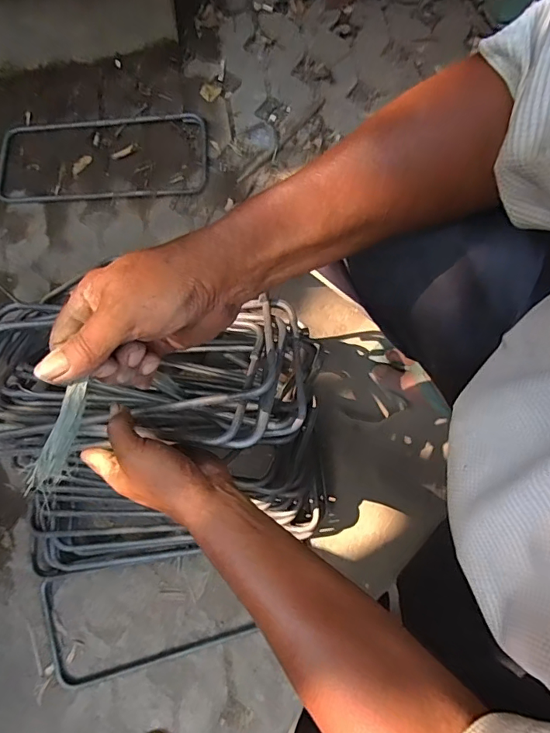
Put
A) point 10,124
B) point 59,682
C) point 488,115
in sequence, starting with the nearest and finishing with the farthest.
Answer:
point 488,115, point 59,682, point 10,124

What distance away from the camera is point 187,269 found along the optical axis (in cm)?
27.5

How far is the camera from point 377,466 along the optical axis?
66.5 centimetres

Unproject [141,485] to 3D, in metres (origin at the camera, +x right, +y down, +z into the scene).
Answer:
(-0.107, 0.096, 0.372)

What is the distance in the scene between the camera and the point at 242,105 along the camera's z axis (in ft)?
2.61

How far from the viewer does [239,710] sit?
592 millimetres

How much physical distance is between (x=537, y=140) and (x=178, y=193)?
613 mm

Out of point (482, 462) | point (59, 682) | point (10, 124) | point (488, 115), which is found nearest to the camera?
point (488, 115)

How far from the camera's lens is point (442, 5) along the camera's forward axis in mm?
825

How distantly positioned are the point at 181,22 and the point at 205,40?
4.9 centimetres

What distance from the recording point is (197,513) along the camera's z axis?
1.184ft

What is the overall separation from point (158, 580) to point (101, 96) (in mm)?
784

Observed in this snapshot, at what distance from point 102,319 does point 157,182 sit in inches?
22.47

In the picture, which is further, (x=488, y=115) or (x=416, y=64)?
(x=416, y=64)

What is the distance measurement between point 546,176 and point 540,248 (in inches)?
4.44

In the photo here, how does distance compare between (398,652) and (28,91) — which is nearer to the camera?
(398,652)

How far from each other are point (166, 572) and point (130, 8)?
841 mm

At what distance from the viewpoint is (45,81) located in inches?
30.90

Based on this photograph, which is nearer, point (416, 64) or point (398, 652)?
point (398, 652)

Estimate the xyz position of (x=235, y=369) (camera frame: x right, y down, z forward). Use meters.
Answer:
(-0.053, 0.004, 0.618)

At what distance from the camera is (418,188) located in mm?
292

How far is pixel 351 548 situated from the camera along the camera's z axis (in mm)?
641

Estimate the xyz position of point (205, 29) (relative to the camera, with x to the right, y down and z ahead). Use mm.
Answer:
(-121, -588, 818)
